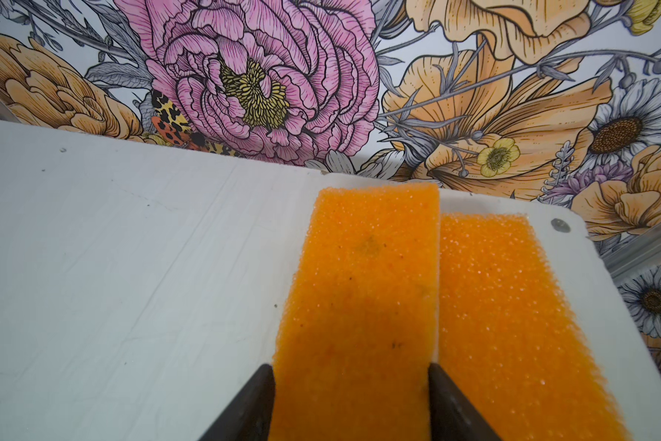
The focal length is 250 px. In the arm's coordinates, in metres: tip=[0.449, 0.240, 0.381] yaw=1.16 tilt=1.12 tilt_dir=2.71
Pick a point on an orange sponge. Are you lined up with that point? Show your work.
Orange sponge: at (362, 277)
Going straight down, the gripper lands at: (344, 389)
Error right in the image ≈ 0.007 m
Error up in the image ≈ 0.036 m
Image right, in the arm's axes = (cos(yaw), sin(yaw)) = (cos(1.16), sin(1.16)) = (0.399, 0.917)
Image up, in the arm's axes = (-sin(yaw), cos(yaw)) = (-0.917, 0.399)
Move = error right × image right + error up × image up = 0.007 × (0.399, 0.917) + 0.036 × (-0.917, 0.399) = (-0.030, 0.021) m
Target = tip + move = (0.449, 0.240) + (-0.030, 0.021) = (0.419, 0.261) m
Distance to move = √((-0.030)² + 0.021²) = 0.037 m
Lined up (within 0.02 m)? 0.037 ≥ 0.02, so no
